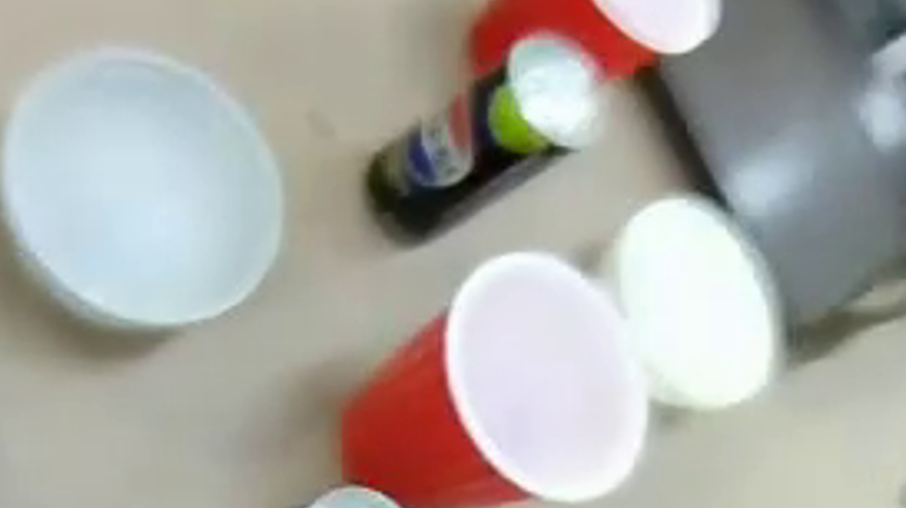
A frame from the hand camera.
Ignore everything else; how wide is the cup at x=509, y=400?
11.3 centimeters.
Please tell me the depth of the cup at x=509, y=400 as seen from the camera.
44.8 centimeters.
